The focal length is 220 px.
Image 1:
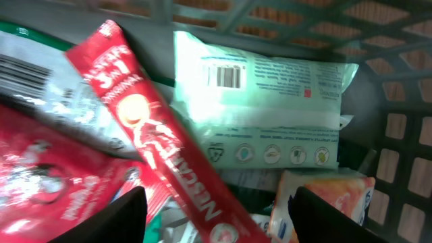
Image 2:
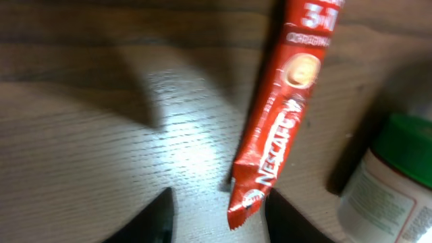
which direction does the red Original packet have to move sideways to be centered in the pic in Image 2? left
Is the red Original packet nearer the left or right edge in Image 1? left
